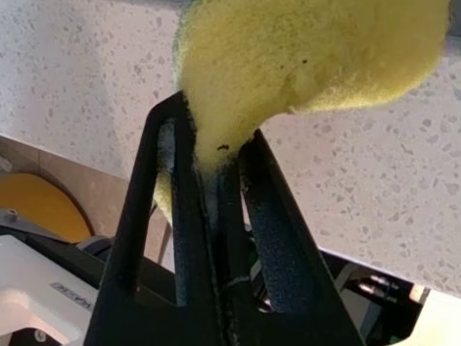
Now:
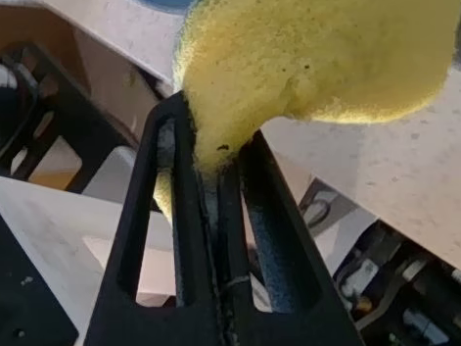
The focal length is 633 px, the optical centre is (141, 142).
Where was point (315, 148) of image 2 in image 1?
[76, 137]
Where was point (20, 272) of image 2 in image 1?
out of view
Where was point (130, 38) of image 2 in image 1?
out of view
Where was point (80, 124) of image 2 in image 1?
out of view
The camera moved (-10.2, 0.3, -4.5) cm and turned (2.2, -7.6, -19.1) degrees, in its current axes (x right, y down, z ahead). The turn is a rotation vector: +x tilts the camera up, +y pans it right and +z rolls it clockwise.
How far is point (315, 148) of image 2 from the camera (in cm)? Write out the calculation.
Match in image 1: (76, 137)
Lens distortion: small
Without the rotation = (76, 137) rotated by (-2.2, 7.6, 19.1) degrees = (160, 154)
Parallax in x = 160 − 315 = -155 px
Pixels from centre = 160 − 141 = 19 px
Depth = (focal length × move right − pixels from centre × move ahead) / parallax = (633 × (-10.2) − 19 × (-4.5)) / (-155) = (-6456.6 − (-85.5)) / (-155) = -6371.1 / (-155) = 41.1 cm
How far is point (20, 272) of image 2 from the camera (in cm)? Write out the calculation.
Match in image 1: out of view, so can't triangulate
Depth by eye ≈ 27.8 cm
